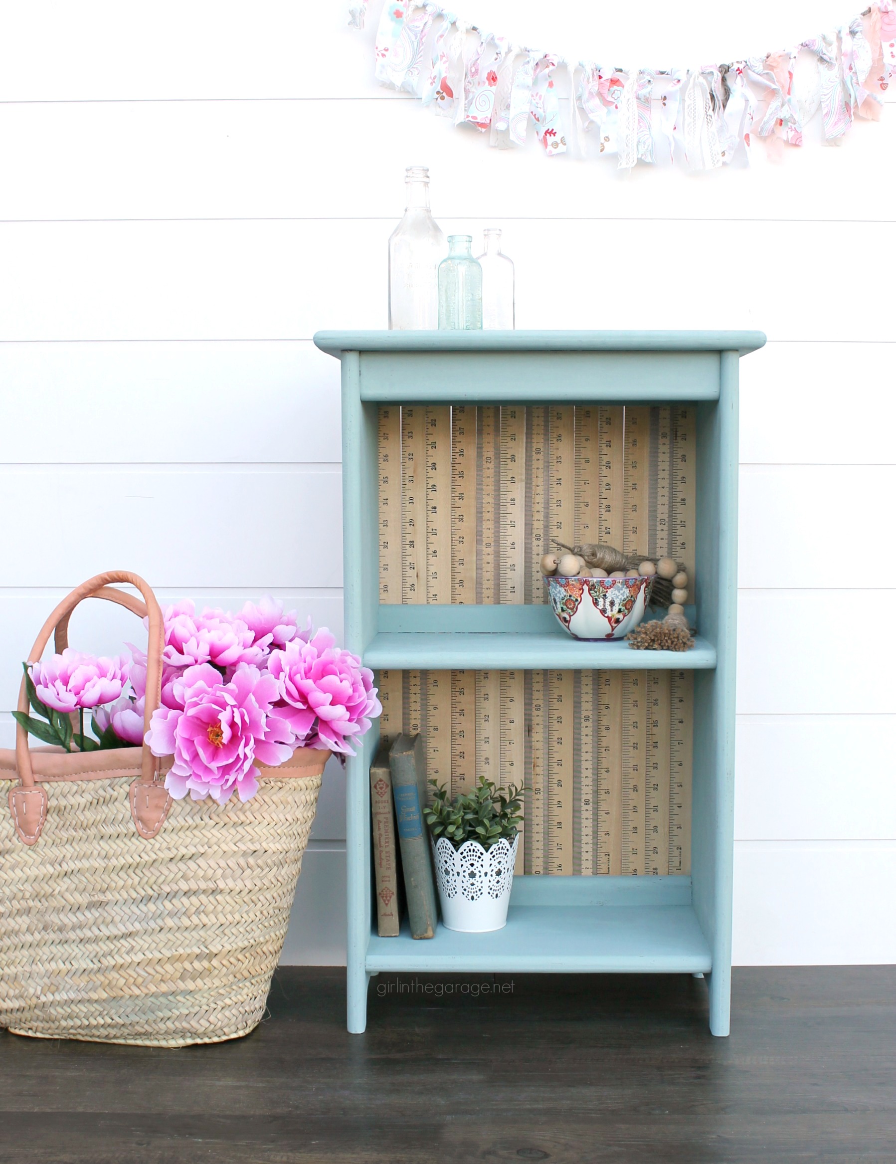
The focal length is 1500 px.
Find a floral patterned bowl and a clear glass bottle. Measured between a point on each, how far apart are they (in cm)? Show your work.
Floral patterned bowl: pixel (598, 604), depth ≈ 168.4 cm
Clear glass bottle: pixel (414, 259), depth ≈ 168.1 cm
Gap across the image ≈ 43.9 cm
Depth gap = 168.4 - 168.1 = 0.3 cm
Distance = √(gap across the image² + depth gap²) = √(43.9² + 0.3²) = 43.9 cm
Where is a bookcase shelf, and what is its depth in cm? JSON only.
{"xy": [537, 640], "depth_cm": 174.9}
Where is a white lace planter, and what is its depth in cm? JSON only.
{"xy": [475, 883], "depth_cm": 172.6}
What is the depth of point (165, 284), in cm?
184.5
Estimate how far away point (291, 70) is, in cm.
182.5
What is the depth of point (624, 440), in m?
1.827
